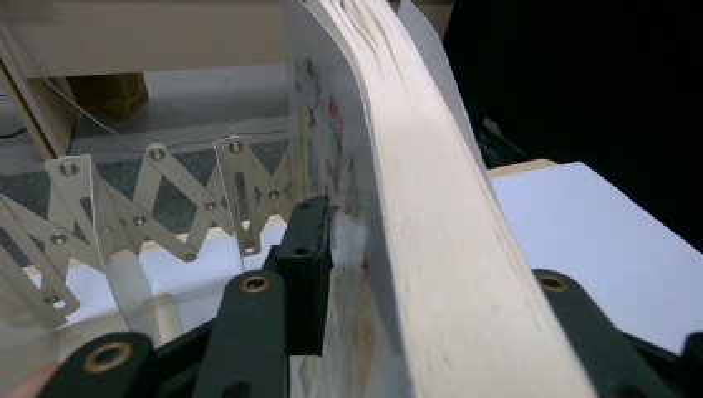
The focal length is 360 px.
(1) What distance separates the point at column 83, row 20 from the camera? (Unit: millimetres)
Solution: 1120 mm
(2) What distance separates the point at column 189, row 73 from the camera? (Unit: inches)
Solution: 79.0 in
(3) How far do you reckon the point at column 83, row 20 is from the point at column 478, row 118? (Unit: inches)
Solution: 58.3 in
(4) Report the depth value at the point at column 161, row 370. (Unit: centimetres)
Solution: 6.7 cm
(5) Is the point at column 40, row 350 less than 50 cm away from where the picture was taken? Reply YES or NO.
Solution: YES
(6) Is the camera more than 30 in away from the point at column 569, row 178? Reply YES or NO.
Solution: NO
